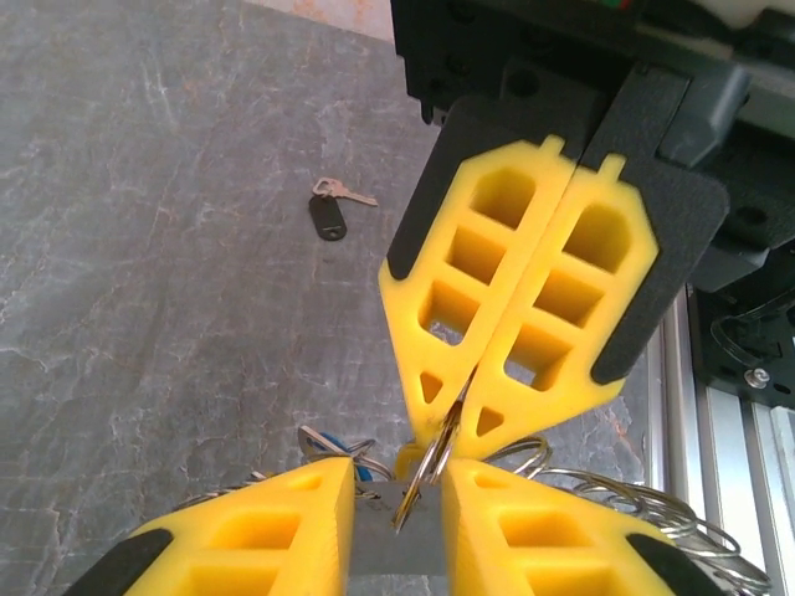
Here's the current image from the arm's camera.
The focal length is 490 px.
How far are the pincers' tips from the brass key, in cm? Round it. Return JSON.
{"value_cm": 33}
